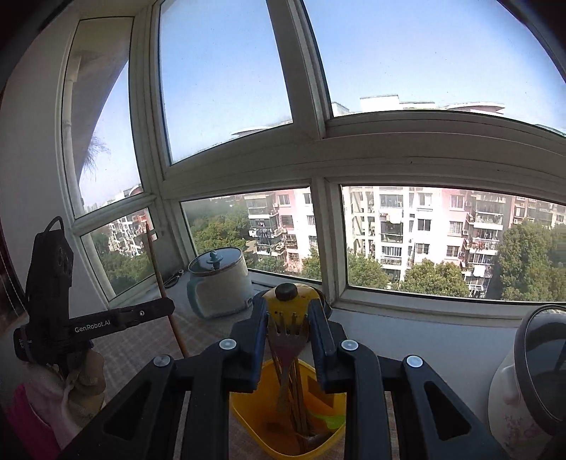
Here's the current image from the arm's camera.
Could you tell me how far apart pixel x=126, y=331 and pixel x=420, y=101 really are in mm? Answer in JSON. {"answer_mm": 1030}
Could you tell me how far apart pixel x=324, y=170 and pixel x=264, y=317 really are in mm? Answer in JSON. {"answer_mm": 389}
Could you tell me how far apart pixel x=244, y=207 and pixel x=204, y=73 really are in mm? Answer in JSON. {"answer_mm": 477}
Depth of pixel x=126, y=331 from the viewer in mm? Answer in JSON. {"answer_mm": 547}
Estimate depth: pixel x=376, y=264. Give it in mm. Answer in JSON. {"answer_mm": 519}
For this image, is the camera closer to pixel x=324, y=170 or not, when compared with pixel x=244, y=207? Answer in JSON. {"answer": true}
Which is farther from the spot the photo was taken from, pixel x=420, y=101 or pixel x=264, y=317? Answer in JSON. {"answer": "pixel x=420, y=101"}
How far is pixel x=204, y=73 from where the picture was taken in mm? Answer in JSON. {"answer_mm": 488}
